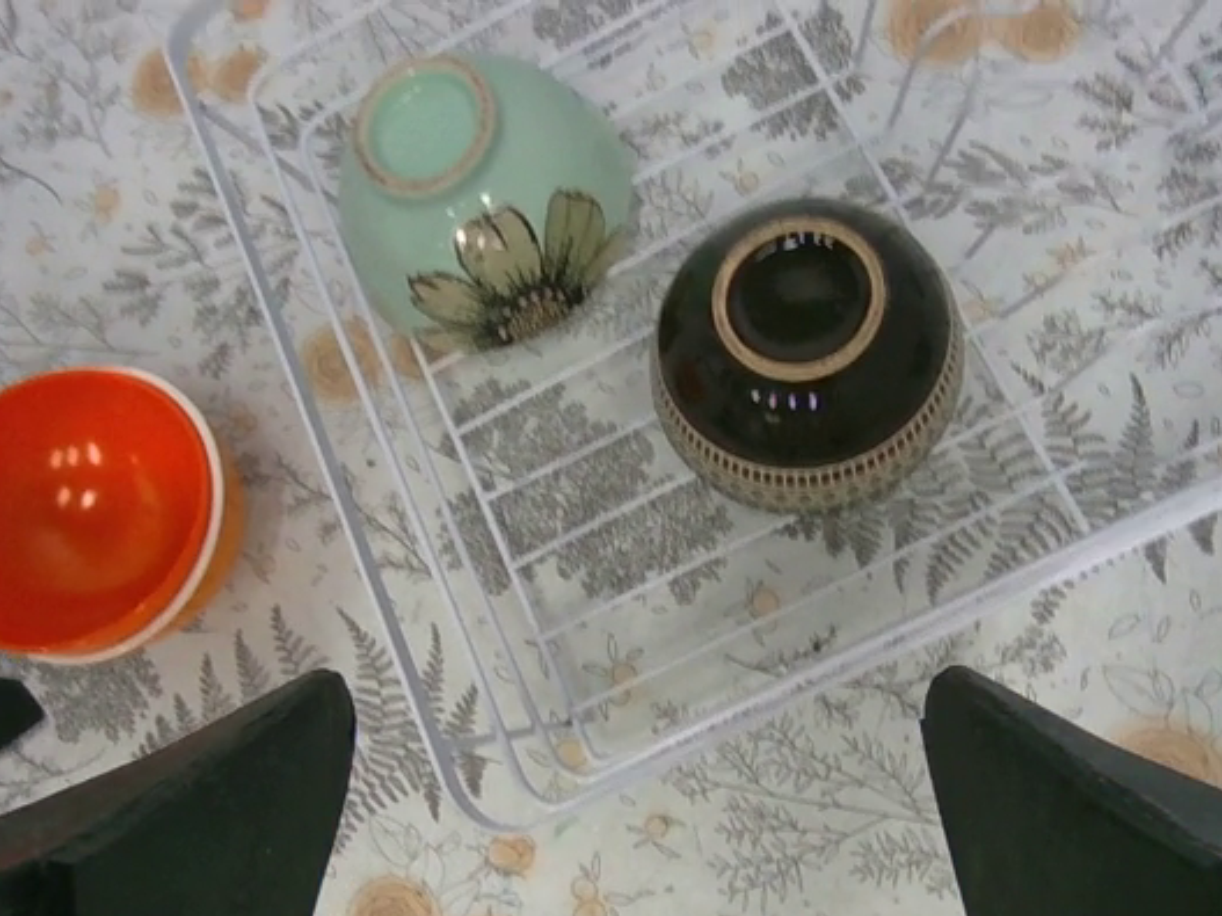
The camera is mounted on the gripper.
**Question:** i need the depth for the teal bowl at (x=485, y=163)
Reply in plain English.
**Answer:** 34.5 centimetres from the camera.

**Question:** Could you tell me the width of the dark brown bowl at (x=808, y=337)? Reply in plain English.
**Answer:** The dark brown bowl at (x=808, y=337): about 10.0 centimetres.

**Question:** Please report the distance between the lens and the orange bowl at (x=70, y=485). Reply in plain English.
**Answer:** 40.1 centimetres from the camera.

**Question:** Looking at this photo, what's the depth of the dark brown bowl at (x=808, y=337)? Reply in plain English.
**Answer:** The camera is 30.8 centimetres from the dark brown bowl at (x=808, y=337).

